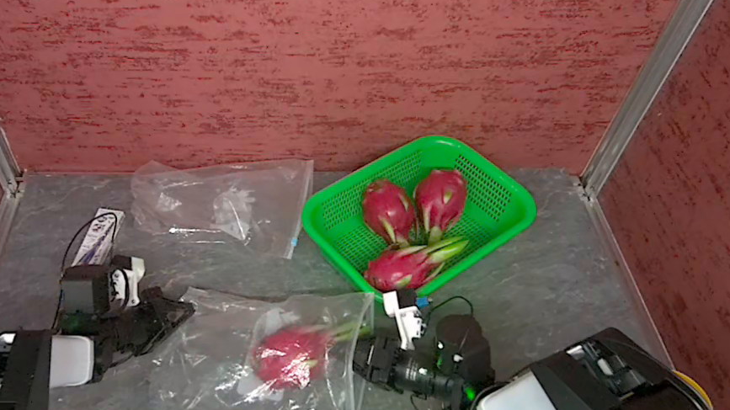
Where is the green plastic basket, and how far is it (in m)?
(498, 206), 1.130 m
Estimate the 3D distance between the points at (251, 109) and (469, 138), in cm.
42.6
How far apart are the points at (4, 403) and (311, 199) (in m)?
0.679
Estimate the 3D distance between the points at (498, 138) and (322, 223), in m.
0.392
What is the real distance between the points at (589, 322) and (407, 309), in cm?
37.5
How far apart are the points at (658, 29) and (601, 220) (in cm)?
38.8
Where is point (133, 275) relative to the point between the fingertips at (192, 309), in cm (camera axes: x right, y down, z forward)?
-8.4, -5.6, -4.0
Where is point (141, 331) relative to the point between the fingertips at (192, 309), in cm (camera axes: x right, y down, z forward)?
-5.9, 1.9, -10.2
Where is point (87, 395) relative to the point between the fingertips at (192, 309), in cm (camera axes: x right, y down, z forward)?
-15.8, 12.8, -3.3
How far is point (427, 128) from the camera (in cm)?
116.3
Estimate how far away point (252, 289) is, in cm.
106.4
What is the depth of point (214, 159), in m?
1.246
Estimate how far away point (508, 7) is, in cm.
97.7
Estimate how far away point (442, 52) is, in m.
1.040
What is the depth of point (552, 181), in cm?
124.0
